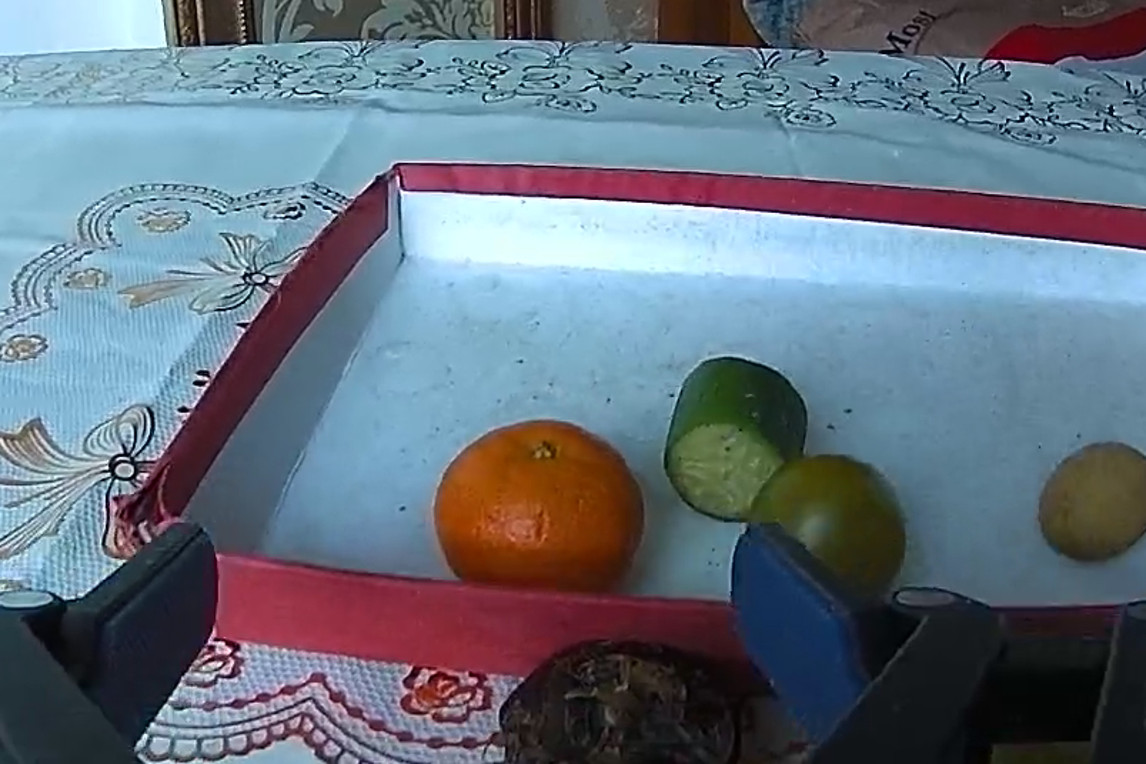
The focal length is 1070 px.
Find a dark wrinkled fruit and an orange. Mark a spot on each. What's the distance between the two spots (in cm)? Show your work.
Dark wrinkled fruit: pixel (618, 736), depth ≈ 16.6 cm
Orange: pixel (540, 504), depth ≈ 21.0 cm
Difference in the image plane ≈ 3.3 cm
Depth difference = 21.0 - 16.6 = 4.4 cm
Total distance = sqrt(difference in the image plane^2 + depth difference^2) = sqrt(3.3^2 + 4.4^2) = 5.5 cm
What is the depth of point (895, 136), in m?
0.482
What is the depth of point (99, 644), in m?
0.103
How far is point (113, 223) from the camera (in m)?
0.417
